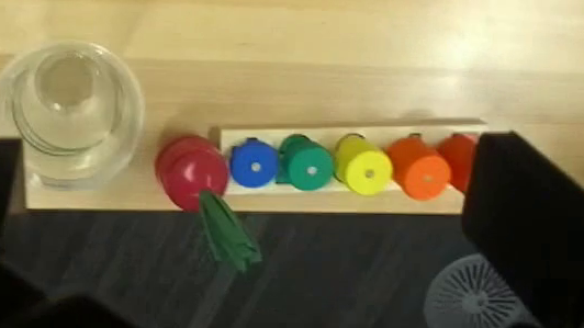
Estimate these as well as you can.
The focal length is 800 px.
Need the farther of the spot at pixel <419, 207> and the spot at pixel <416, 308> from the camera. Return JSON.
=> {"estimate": "spot at pixel <416, 308>"}
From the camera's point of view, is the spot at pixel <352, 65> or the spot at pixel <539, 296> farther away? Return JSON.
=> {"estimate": "spot at pixel <352, 65>"}
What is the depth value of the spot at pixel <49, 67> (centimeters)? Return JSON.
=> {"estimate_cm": 56.9}
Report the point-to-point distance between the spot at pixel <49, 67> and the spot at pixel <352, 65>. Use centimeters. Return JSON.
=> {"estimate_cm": 23.4}
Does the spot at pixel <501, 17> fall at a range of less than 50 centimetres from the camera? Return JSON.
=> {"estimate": false}
